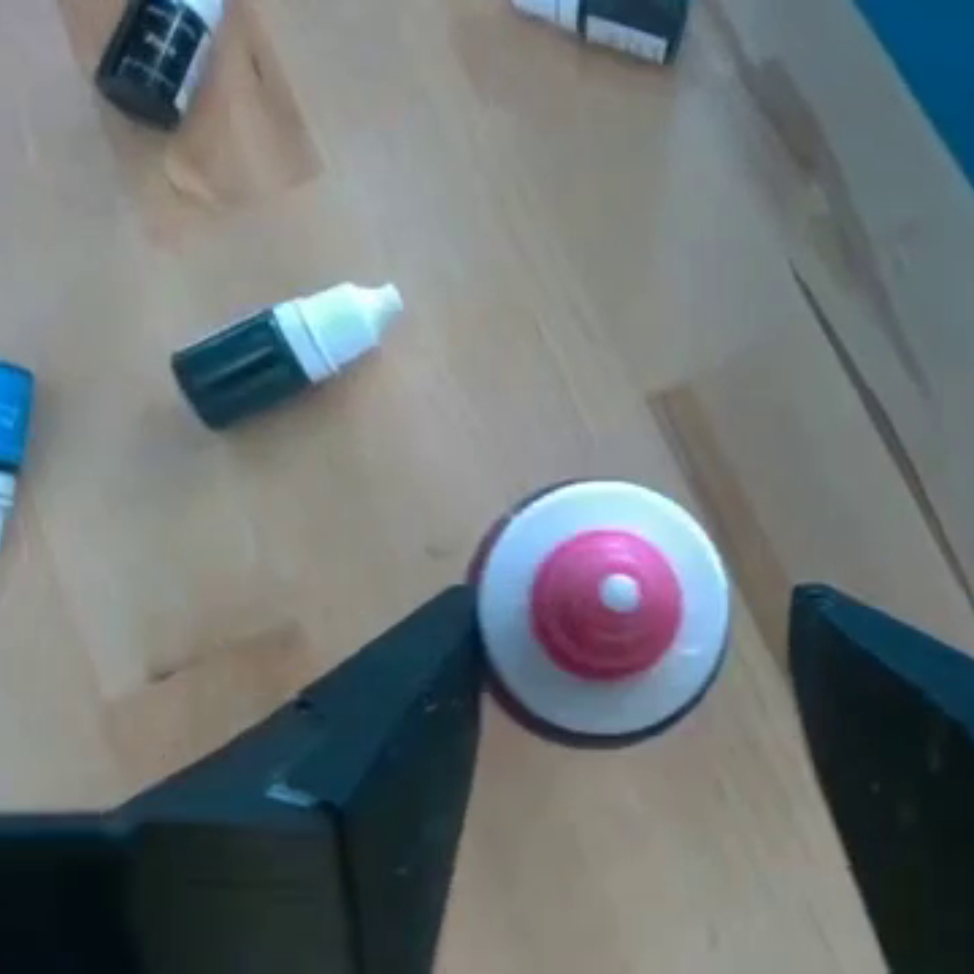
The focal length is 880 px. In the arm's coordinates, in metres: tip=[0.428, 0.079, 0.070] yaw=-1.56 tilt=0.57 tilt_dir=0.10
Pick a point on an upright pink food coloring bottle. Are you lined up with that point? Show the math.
Upright pink food coloring bottle: pixel (599, 607)
Spot straight below the gripper: (660, 636)
Gap right in the picture: about -0.007 m
Gap up in the picture: about 0.003 m
Picture right, in the arm's axes = (cos(yaw), sin(yaw)) = (cos(-1.56), sin(-1.56)) = (0.011, -1.000)
Picture up, in the arm's axes = (-sin(yaw), cos(yaw)) = (1.000, 0.011)
Move = gap right * picture right + gap up * picture up = -0.007 * (0.011, -1.000) + 0.003 * (1.000, 0.011) = (0.003, 0.007) m
Goal = tip + move = (0.428, 0.079) + (0.003, 0.007) = (0.431, 0.086) m
Distance to move = sqrt(0.003^2 + 0.007^2) = 0.008 m
Lined up (within 0.02 m)? 0.008 < 0.02, so yes
